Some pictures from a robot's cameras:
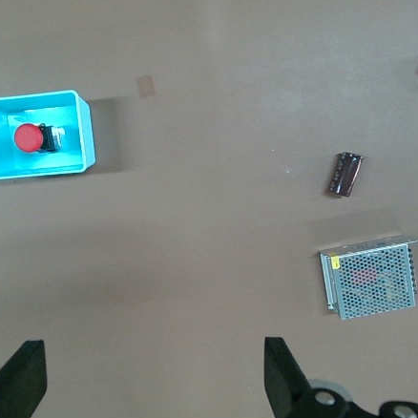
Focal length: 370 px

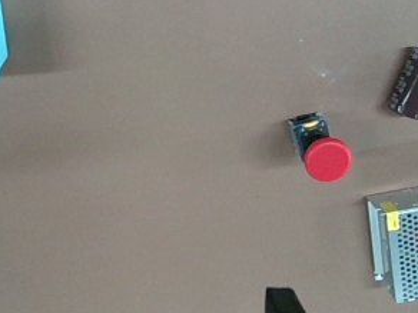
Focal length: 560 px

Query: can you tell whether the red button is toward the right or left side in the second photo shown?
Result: right
